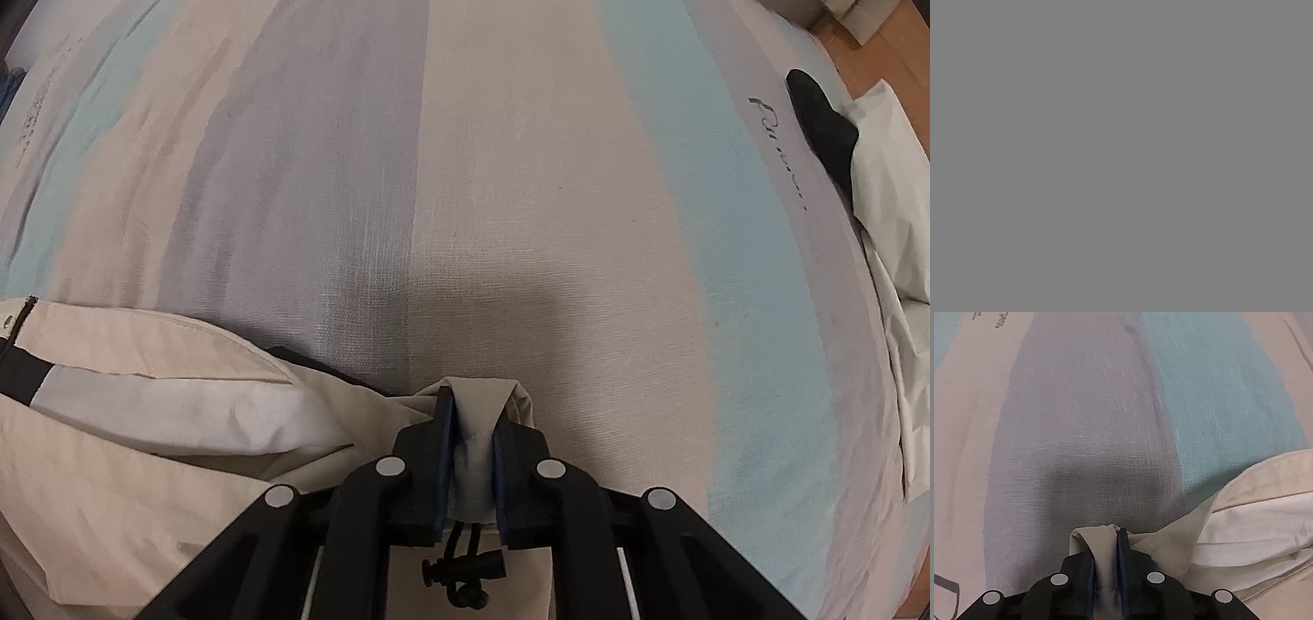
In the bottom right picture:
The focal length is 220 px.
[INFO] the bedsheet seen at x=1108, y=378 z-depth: 17 cm
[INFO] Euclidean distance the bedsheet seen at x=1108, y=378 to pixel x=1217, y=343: 13 cm
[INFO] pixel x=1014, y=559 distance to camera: 12 cm
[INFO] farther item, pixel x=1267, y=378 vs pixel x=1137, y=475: Pixel x=1267, y=378
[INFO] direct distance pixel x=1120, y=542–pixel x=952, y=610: 15 cm
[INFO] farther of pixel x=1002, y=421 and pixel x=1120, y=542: Pixel x=1002, y=421
